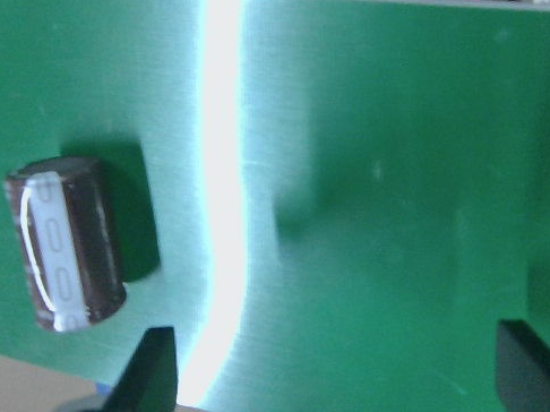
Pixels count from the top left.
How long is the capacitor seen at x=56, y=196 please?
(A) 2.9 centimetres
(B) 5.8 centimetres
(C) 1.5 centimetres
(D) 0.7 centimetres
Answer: (B) 5.8 centimetres
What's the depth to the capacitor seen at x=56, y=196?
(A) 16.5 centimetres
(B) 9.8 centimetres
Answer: (A) 16.5 centimetres
